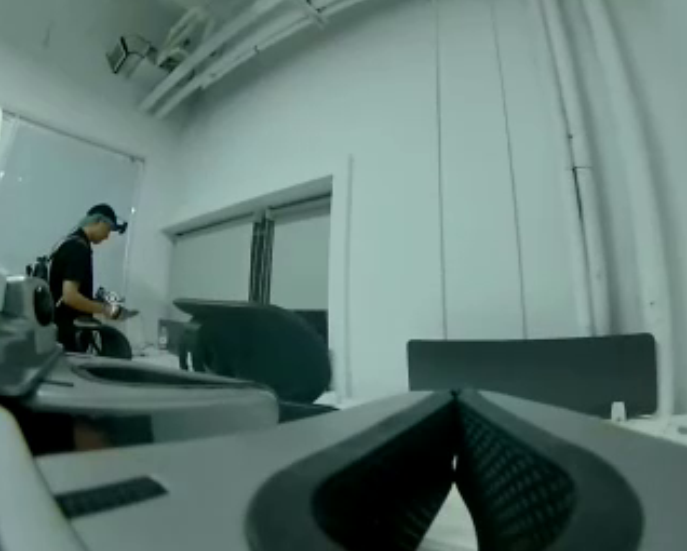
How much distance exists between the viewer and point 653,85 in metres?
0.679

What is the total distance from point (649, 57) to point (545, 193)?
70.6 cm

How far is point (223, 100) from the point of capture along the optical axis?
2.596 meters

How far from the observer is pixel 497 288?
105.0cm

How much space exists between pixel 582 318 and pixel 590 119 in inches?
28.16

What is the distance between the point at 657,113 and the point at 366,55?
1.478 m

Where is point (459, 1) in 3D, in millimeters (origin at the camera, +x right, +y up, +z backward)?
(474, 1370, -1235)

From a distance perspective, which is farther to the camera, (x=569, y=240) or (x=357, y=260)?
(x=357, y=260)

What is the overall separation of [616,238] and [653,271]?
0.582 feet

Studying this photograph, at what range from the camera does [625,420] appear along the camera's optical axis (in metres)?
0.644

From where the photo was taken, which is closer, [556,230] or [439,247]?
[556,230]

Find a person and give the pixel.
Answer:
(74, 269)

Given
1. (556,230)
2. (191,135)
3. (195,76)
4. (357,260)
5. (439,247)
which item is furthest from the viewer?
(191,135)

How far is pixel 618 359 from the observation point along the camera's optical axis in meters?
0.674

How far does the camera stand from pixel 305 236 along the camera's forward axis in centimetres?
197.1

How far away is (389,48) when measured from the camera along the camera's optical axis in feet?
4.863

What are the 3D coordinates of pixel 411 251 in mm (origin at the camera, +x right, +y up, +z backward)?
(265, 93, -1289)

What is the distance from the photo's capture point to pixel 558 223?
0.912 m
